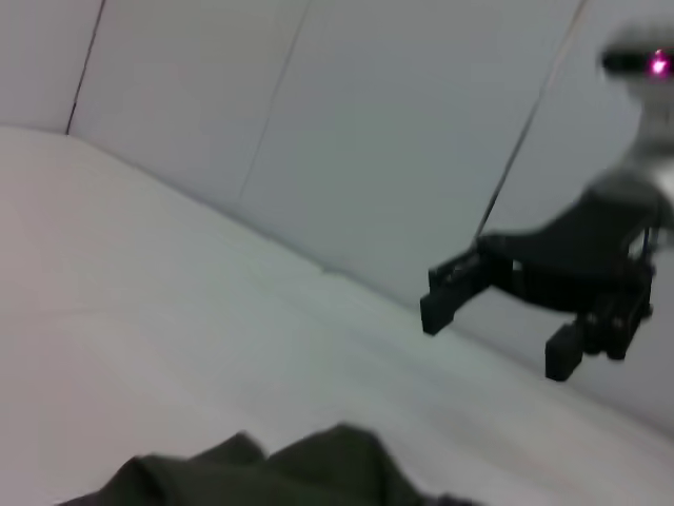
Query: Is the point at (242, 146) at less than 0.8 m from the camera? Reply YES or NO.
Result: NO
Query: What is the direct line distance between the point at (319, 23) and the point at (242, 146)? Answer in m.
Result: about 0.218 m
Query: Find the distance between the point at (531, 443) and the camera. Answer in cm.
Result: about 61.8 cm
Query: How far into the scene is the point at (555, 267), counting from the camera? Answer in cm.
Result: about 37.8 cm
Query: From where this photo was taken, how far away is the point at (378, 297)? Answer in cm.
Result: about 91.3 cm
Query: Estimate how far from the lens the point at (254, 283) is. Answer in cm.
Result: about 77.7 cm
